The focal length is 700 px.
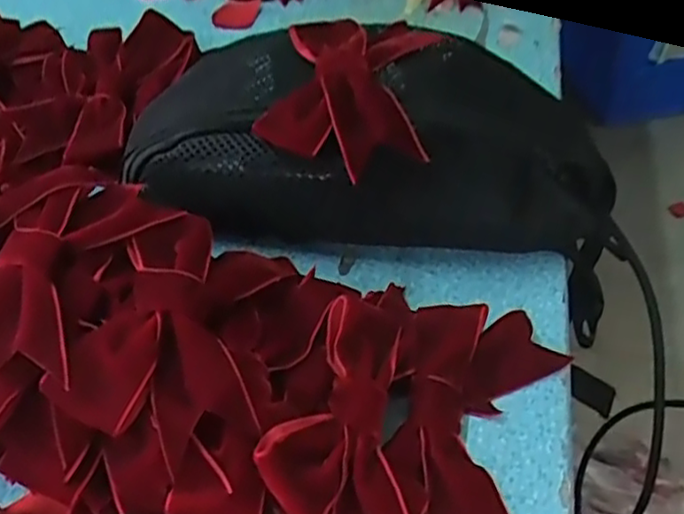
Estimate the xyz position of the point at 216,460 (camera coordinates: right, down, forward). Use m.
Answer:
(-0.051, 0.083, 0.284)

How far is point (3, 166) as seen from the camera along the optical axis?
443 millimetres

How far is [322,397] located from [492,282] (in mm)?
127

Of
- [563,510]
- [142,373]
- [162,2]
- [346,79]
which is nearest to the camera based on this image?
[142,373]

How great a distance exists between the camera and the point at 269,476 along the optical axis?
0.28 metres

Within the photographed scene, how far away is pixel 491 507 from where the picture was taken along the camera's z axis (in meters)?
0.31

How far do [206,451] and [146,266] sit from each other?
0.09 m

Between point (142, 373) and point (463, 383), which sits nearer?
point (142, 373)

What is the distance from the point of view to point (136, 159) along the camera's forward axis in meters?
0.39

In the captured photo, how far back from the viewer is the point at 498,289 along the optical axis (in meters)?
0.39

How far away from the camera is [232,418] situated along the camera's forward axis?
0.29 m

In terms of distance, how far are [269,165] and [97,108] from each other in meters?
0.16

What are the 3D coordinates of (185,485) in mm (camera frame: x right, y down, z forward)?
(-63, 92, 281)

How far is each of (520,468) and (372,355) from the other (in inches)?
3.50

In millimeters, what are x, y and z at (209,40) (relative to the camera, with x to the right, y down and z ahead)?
(-103, -168, 542)

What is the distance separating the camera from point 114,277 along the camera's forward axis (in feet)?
1.06

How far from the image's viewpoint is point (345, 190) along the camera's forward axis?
36.9 cm

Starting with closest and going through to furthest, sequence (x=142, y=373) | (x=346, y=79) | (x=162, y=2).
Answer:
(x=142, y=373) < (x=346, y=79) < (x=162, y=2)

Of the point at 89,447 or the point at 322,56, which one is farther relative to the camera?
the point at 322,56

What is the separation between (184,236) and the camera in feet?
1.08

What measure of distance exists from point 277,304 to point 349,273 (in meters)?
0.07

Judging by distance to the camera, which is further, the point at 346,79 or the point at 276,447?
the point at 346,79

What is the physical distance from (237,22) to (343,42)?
0.623 ft
